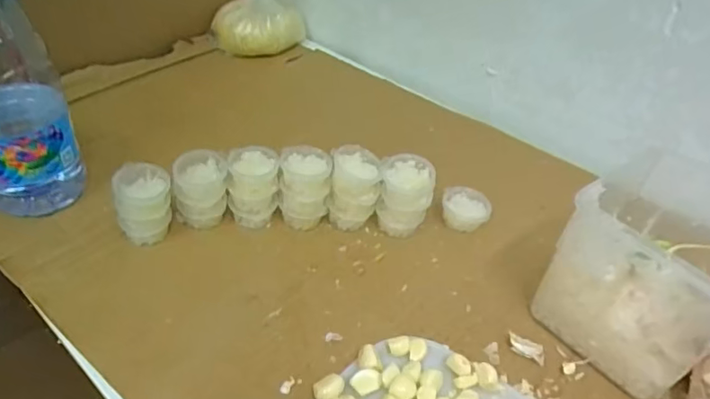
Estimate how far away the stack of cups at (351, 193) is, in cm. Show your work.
Edges: (358, 145), (352, 231)
Physical size ≈ 8.8 cm
Size in pixels = √((358 − 352)² + (231 − 145)²) = 86 px
Focal length ≈ 540 px
Depth = focal length × physical size / size in pixels = 540 × 8.8 / 86 = 55.3 cm
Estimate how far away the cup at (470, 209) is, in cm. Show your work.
Edges: (442, 209), (492, 209)
Physical size ≈ 5.3 cm
Size in pixels = 492 − 442 = 50 px
Depth = focal length × physical size / size in pixels = 540 × 5.3 / 50 = 57.2 cm
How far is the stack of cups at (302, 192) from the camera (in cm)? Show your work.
Edges: (306, 145), (303, 230)
Physical size ≈ 8.8 cm
Size in pixels = √((306 − 303)² + (230 − 145)²) = 85 px
Depth = focal length × physical size / size in pixels = 540 × 8.8 / 85 = 55.9 cm
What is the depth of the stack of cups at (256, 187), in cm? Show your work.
Edges: (253, 145), (253, 228)
Physical size ≈ 8.5 cm
Size in pixels = 228 − 145 = 83 px
Depth = focal length × physical size / size in pixels = 540 × 8.5 / 83 = 55.3 cm
